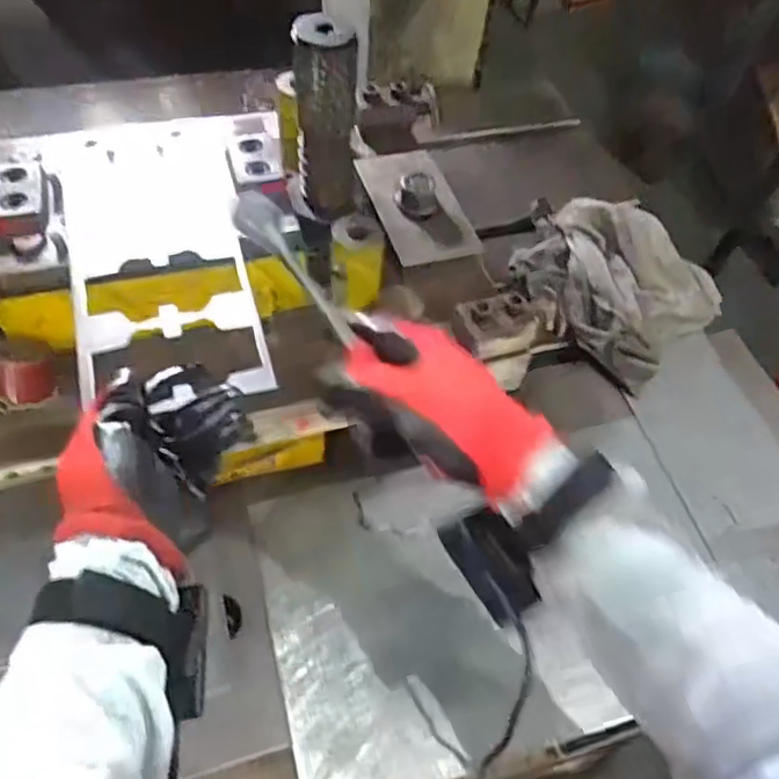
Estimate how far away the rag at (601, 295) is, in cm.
79.5
